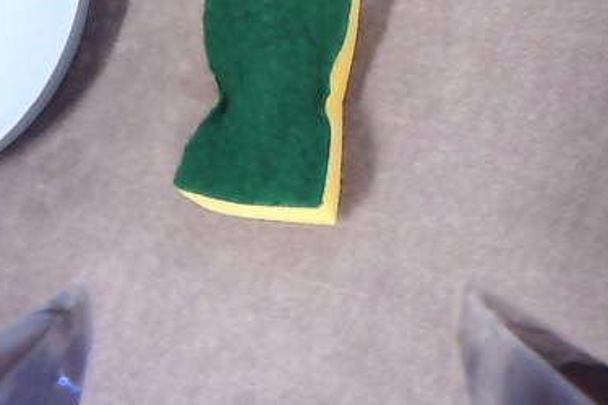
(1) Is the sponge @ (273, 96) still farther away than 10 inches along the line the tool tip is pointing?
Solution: no
